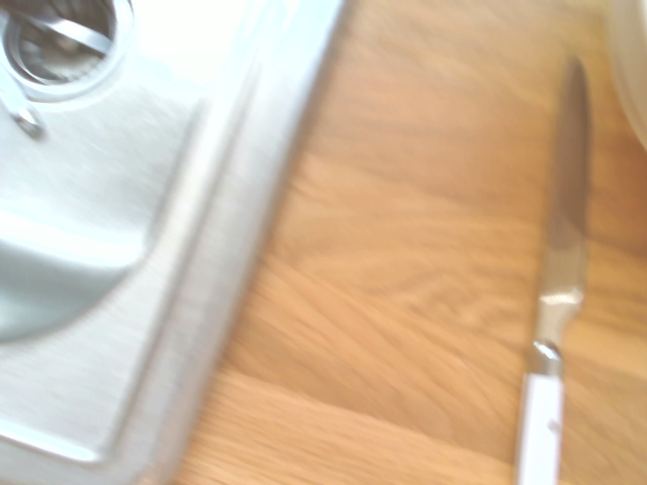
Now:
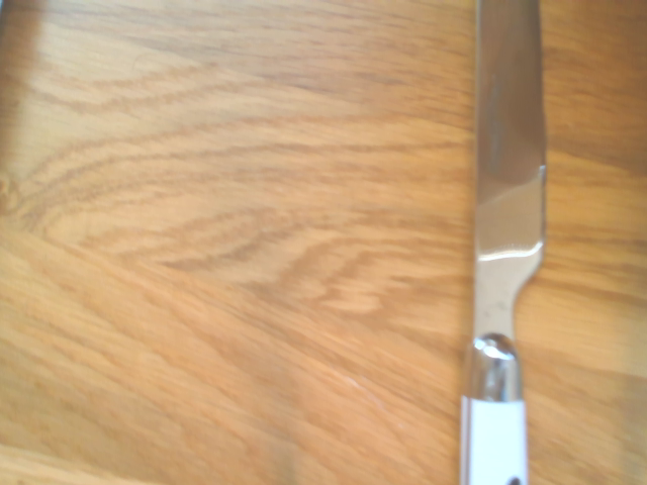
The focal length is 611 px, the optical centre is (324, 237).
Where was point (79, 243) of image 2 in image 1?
[317, 272]
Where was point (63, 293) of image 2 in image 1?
[306, 299]
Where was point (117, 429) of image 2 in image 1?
[330, 376]
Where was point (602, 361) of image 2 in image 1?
[608, 365]
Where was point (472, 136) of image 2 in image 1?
[542, 229]
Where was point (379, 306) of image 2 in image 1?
[480, 322]
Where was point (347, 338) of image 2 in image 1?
[460, 338]
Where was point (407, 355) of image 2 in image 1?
[494, 351]
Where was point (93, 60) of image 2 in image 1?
[332, 174]
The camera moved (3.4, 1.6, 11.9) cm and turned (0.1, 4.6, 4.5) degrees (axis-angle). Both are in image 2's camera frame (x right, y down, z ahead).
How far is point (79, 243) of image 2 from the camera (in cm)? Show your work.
Match in image 1: (317, 272)
Lens distortion: small
With the camera's turn undone = (317, 272) rotated by (-0.1, -4.6, -4.5) degrees = (271, 276)
Parallax in x = 271 - 79 = 192 px
Pixels from centre = 271 - 324 = -53 px
Depth = (focal length * move right - pixels from centre * move ahead) / parallax = (611 * 3.4 - (-53) * 11.9) / 192 = (2077.4 - (-630.7)) / 192 = 2708.1 / 192 = 14.1 cm
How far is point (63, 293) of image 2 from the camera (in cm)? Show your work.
Match in image 1: (306, 299)
Lens distortion: small
With the camera's turn undone = (306, 299) rotated by (-0.1, -4.6, -4.5) degrees = (262, 304)
Parallax in x = 262 - 63 = 199 px
Pixels from centre = 262 - 324 = -62 px
Depth = (focal length * move right - pixels from centre * move ahead) / parallax = (611 * 3.4 - (-62) * 11.9) / 199 = (2077.4 - (-737.8)) / 199 = 2815.2 / 199 = 14.1 cm
